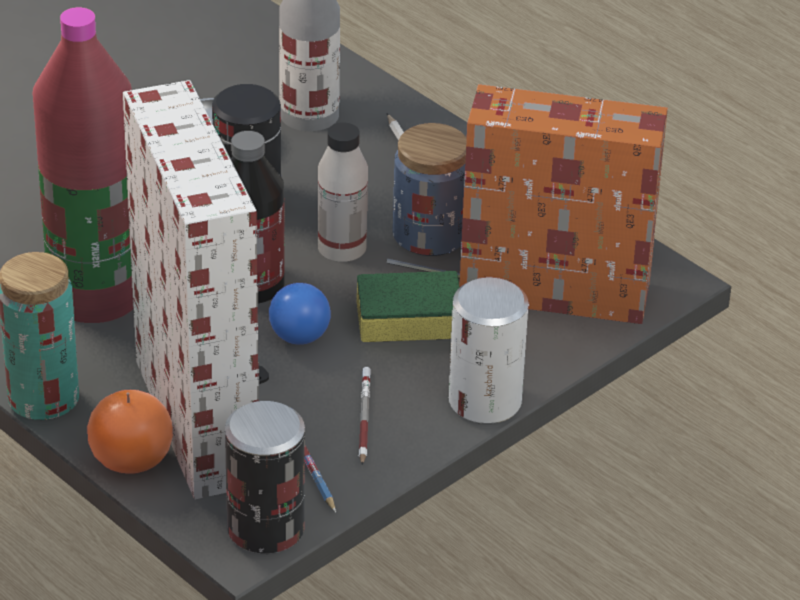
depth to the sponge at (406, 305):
2.5 m
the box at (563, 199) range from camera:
2.5 m
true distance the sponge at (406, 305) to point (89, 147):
0.3 m
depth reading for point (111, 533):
3.4 m
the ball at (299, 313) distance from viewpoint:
2.5 m
